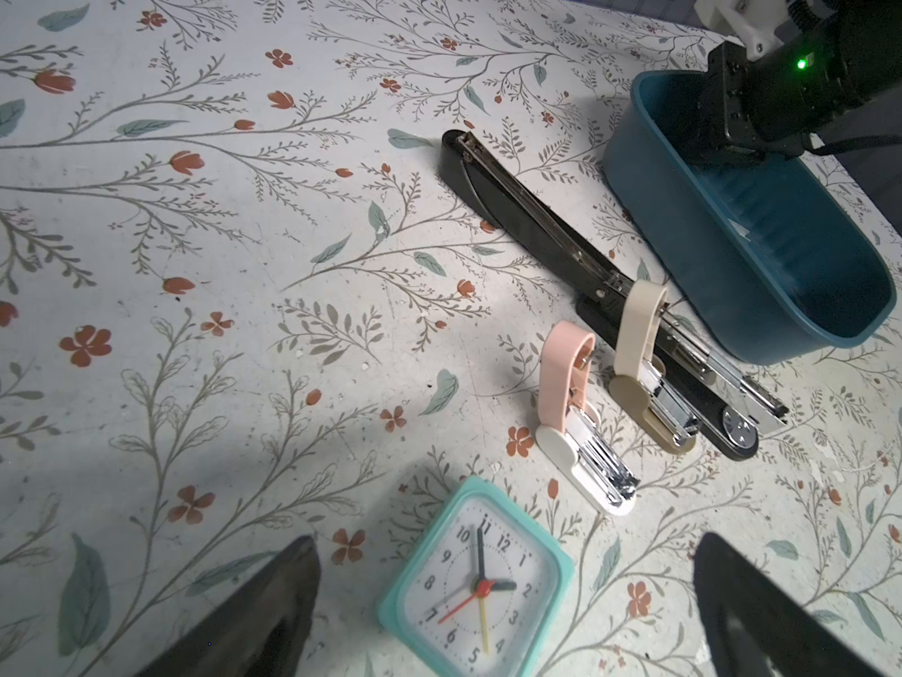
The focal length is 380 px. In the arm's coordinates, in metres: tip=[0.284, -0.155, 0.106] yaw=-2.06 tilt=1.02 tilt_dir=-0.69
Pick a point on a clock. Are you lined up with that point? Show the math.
Clock: pixel (469, 605)
Going straight down, the gripper lands at: (445, 563)
Offset right in the picture ~ 0.010 m
Offset up in the picture ~ -0.013 m
Picture right, in the arm's axes = (cos(yaw), sin(yaw)) = (cos(-2.06), sin(-2.06)) = (-0.470, -0.883)
Picture up, in the arm's axes = (-sin(yaw), cos(yaw)) = (0.883, -0.470)
Move = offset right * picture right + offset up * picture up = 0.010 * (-0.470, -0.883) + (-0.013) * (0.883, -0.470) = (-0.016, -0.003) m
Goal = tip + move = (0.284, -0.155) + (-0.016, -0.003) = (0.268, -0.158) m
Length of the move = sqrt((-0.016)**2 + (-0.003)**2) = 0.016 m
Lined up (within 0.02 m)? 0.016 < 0.02, so yes
